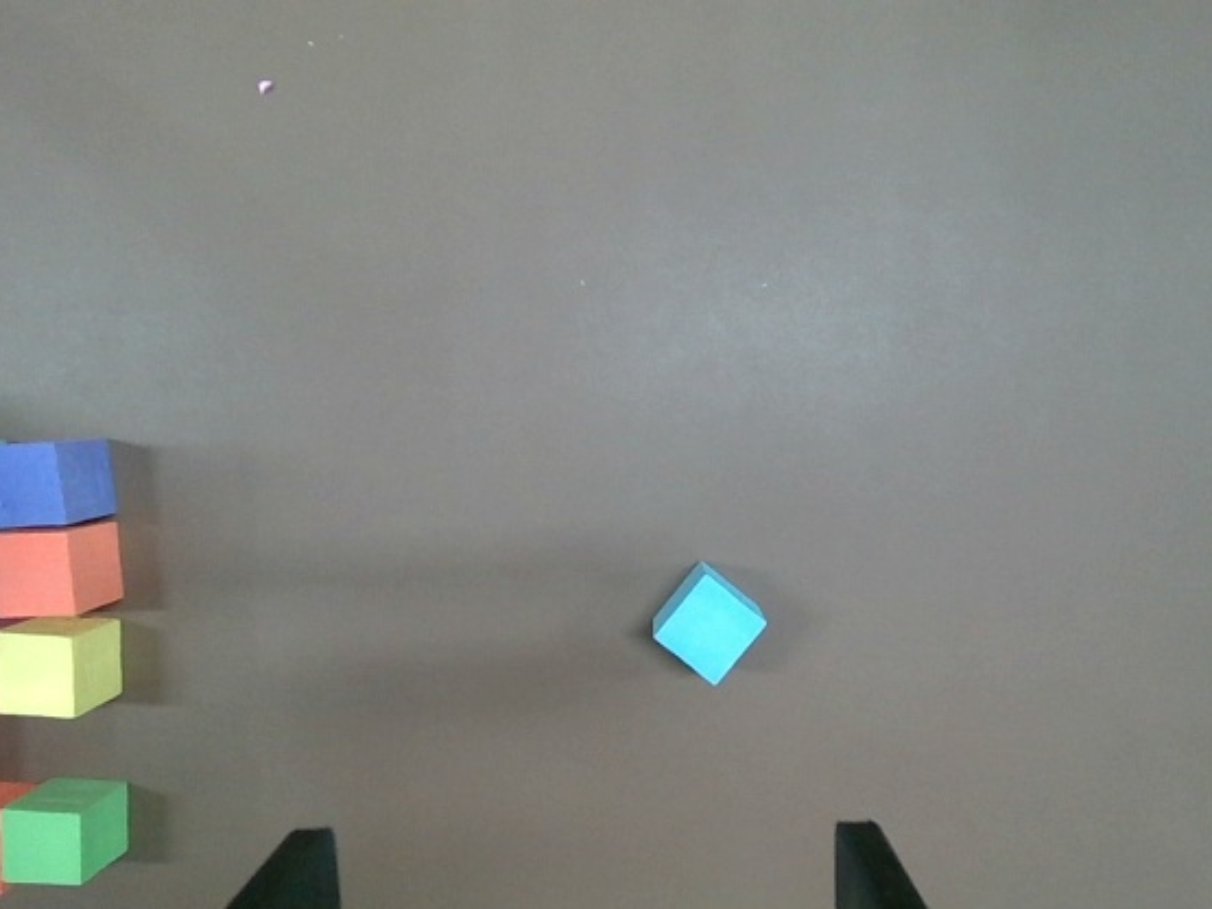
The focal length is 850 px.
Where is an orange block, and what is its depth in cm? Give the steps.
Position in the image: (44, 569)
Opposite edges: (51, 530), (59, 615)
Size in pixels = sqrt((59 - 51)^2 + (615 - 530)^2) = 85 px
True size ≈ 6.3 cm
Depth = focal length * true size / size in pixels = 850 * 6.3 / 85 = 63.0 cm
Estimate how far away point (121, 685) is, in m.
0.678
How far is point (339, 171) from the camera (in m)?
0.624
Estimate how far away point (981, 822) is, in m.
0.690
